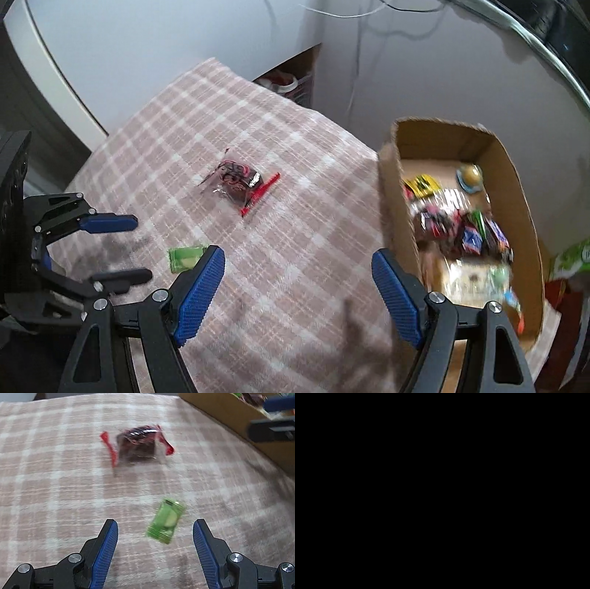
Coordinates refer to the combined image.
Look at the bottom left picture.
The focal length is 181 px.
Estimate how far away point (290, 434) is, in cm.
9.8
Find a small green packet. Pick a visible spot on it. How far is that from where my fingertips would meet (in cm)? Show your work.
Where the fingertips would meet: at (155, 523), depth: about 13.1 cm
Small green packet: at (165, 521), depth: about 17.4 cm
Ahead = object depth - fingertip depth = 17.4 - 13.1 = 4.3 cm
Right of the fingertips: about 1.0 cm
Down from the fingertips: about 0.9 cm
Distance = sqrt(ahead^2 + right^2 + down^2) = sqrt(4.3^2 + 1.0^2 + 0.9^2) = 4.5 cm
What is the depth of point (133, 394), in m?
0.282
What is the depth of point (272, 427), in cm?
11.1
